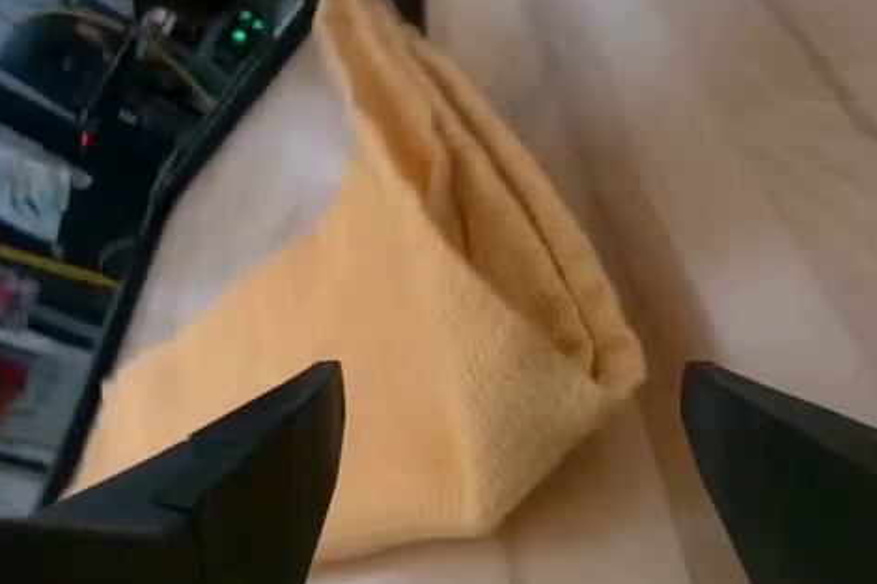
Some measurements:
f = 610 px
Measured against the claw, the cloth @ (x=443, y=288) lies left.
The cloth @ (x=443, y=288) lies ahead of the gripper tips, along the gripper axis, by 5 centimeters.
